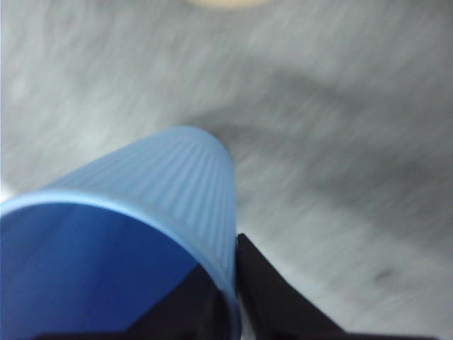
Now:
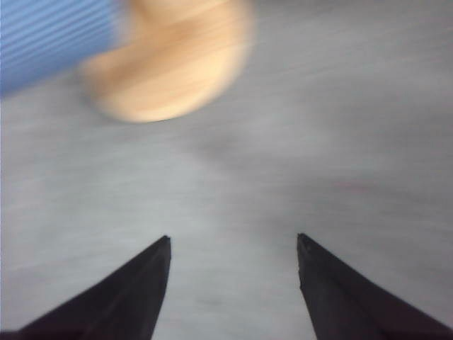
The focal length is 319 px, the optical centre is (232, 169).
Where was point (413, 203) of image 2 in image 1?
out of view
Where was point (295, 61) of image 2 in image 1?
out of view
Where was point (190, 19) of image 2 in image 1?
out of view
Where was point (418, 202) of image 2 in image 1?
out of view
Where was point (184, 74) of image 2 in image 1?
out of view
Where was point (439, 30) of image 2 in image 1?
out of view
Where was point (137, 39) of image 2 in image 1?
out of view
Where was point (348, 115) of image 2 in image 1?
out of view
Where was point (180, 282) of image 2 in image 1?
[340, 254]
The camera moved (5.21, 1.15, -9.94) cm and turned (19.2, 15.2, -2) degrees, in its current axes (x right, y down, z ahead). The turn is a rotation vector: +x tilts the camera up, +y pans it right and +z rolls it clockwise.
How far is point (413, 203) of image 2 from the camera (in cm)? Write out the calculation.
Same point in image 1: out of view, so can't triangulate
Estimated depth ≈ 23.9 cm
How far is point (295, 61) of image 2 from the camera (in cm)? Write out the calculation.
Same point in image 1: out of view, so can't triangulate
Estimated depth ≈ 28.5 cm
